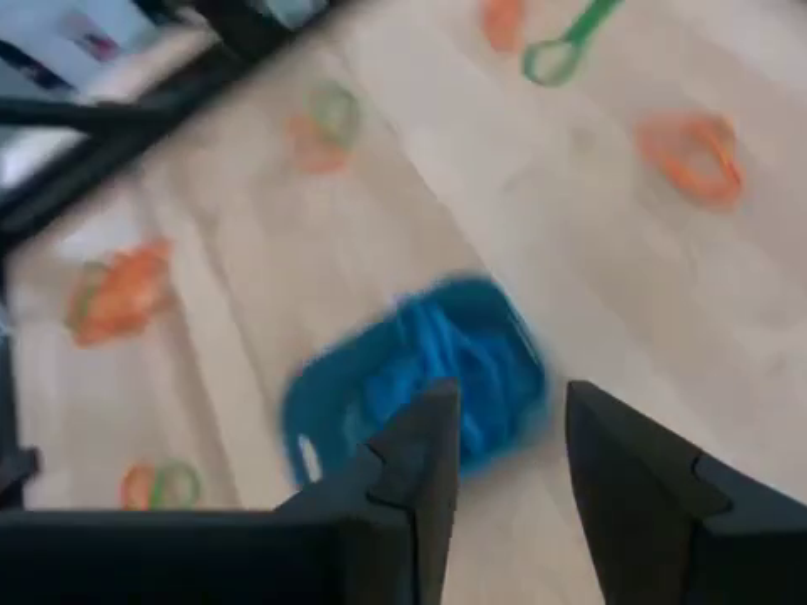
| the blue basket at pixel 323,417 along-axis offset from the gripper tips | 8 inches |
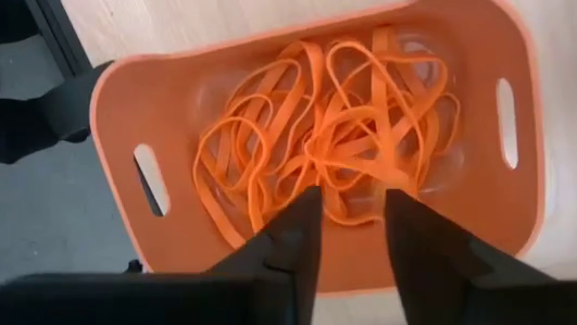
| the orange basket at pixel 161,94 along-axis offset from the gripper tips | 2 inches |
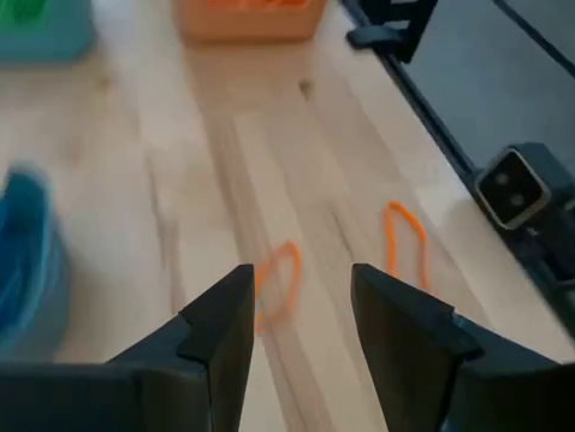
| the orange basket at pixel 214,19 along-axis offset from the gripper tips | 12 inches |
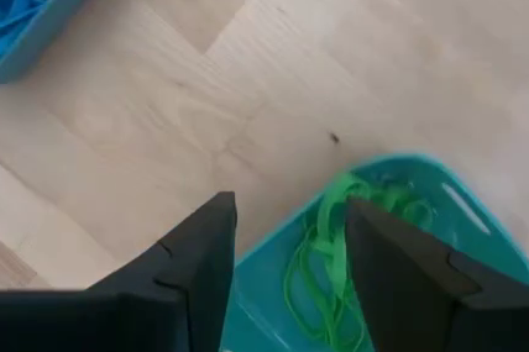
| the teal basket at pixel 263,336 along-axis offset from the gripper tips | 4 inches |
